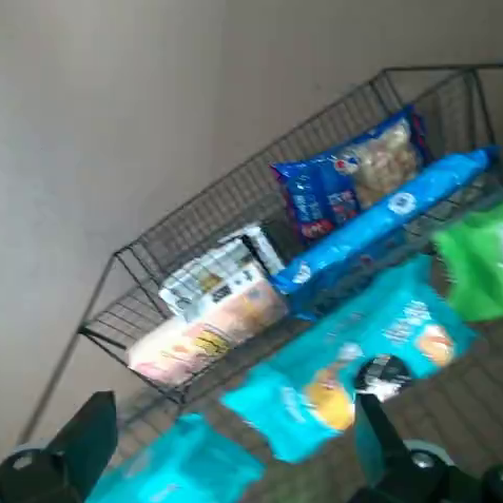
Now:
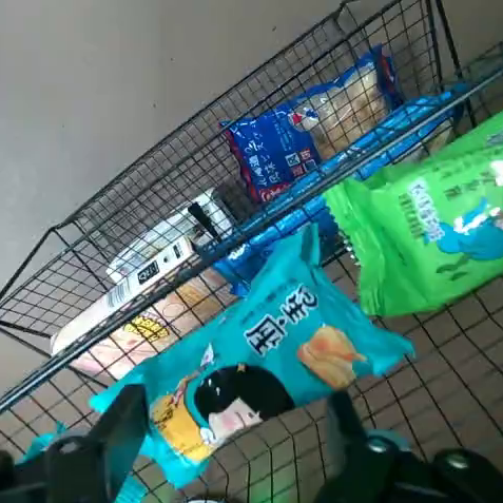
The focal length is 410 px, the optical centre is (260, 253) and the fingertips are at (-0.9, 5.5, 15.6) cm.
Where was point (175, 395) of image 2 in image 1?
[326, 383]
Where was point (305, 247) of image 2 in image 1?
[420, 272]
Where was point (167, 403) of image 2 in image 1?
[319, 389]
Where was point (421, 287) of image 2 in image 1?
[500, 298]
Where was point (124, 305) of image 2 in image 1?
[200, 320]
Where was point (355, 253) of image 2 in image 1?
[455, 274]
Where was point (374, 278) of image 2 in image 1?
[466, 292]
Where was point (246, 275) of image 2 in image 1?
[307, 297]
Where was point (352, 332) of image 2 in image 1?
[454, 329]
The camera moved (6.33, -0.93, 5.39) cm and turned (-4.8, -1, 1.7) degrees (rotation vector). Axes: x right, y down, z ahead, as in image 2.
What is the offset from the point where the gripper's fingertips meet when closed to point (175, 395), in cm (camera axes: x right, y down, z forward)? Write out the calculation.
Same point in image 1: (326, 383)
Lens distortion: small
With the camera's turn undone = (326, 383) rotated by (4.8, 1, -1.7) degrees = (335, 344)
Shift in x = 335 - 175 = 160 px
Pixels from centre = 335 - 260 = 75 px
Depth = (focal length × move right - pixels from centre × move ahead) / shift = (410 × 6.33 - 75 × 5.39) / 160 = (2595.3 - 404.25) / 160 = 2191.05 / 160 = 13.7 cm
Right of the camera = (x - centre x) × depth / focal length = (175 - 260) × 13.7 / 410 = -2.8 cm
Down from the camera = (y - centre y) × depth / focal length = (395 - 253) × 13.7 / 410 = 4.7 cm
Offset = (right, down, depth) - fingertips = (-2.8, 4.7, 13.7) - (-0.9, 5.5, 15.6) = (-1.9, -0.8, -1.9) cm
Between the fingers? maybe
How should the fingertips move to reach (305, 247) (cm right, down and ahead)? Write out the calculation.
Same point in image 1: (420, 272)
Lens distortion: small
With the camera's turn undone = (420, 272) rotated by (4.8, 1, -1.7) degrees = (428, 233)
Shift in x = 428 - 305 = 123 px
Pixels from centre = 428 - 260 = 168 px
Depth = (focal length × move right - pixels from centre × move ahead) / shift = (410 × 6.33 - 168 × 5.39) / 123 = (2595.3 - 905.52) / 123 = 1689.78 / 123 = 13.7 cm
Right of the camera = (x - centre x) × depth / focal length = (305 - 260) × 13.7 / 410 = 1.5 cm
Down from the camera = (y - centre y) × depth / focal length = (247 - 253) × 13.7 / 410 = -0.2 cm
Offset = (right, down, depth) - fingertips = (1.5, -0.2, 13.7) - (-0.9, 5.5, 15.6) = (2.4, -5.7, -1.9) cm
Between the fingers? no
